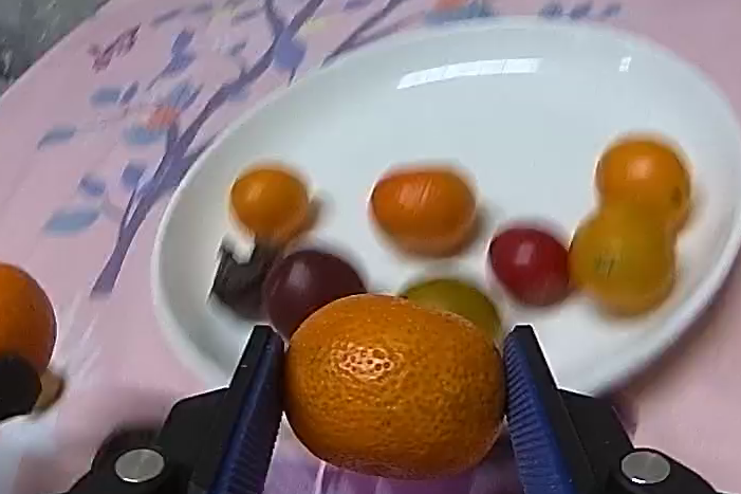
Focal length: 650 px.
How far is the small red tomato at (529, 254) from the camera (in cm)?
22.7
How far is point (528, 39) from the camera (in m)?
0.347
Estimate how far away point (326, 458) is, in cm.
11.6
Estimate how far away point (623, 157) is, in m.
0.234
